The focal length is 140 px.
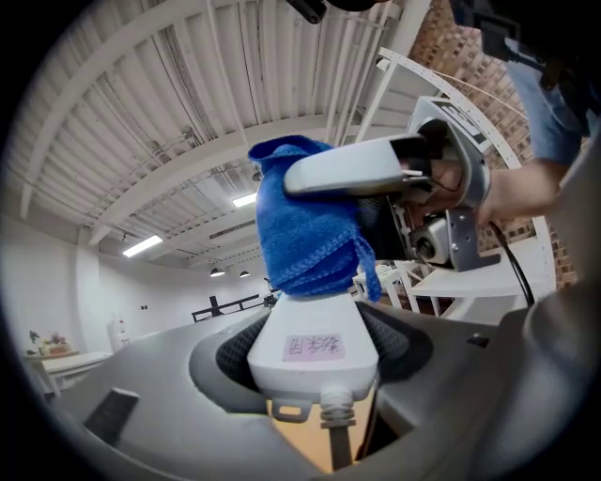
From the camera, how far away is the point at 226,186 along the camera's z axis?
86.93 inches

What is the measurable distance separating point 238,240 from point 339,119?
3.864m

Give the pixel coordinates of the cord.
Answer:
(335,427)

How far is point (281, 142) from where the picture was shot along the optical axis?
0.114 metres

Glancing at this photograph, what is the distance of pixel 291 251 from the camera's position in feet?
0.329

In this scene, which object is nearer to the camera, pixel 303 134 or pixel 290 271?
pixel 290 271

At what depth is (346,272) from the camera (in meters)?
0.089

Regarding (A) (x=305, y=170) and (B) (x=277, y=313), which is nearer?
(B) (x=277, y=313)

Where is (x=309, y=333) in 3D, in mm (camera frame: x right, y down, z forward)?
(0, 40, 53)

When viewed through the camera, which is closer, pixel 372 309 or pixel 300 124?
pixel 372 309

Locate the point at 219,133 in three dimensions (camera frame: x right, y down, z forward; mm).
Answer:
(-1112, -1296, 1347)

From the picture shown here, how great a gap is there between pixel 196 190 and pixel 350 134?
256.8cm

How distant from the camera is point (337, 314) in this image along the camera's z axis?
64 millimetres

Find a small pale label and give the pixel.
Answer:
[315, 347]

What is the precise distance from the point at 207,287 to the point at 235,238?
2.102m

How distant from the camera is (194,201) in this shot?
2.135 metres

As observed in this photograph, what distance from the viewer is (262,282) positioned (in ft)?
13.524

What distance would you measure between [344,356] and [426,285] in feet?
4.226

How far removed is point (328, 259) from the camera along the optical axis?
0.331 ft
